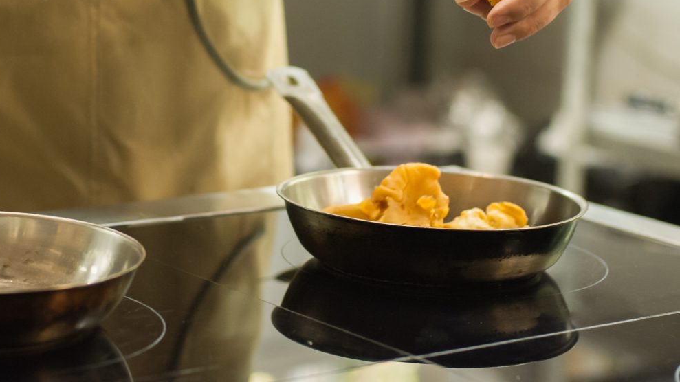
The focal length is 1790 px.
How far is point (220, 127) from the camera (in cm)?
174.7
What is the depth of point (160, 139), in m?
1.710
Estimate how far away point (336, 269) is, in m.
1.305
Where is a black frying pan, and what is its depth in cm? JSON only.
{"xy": [405, 240], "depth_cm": 125.7}
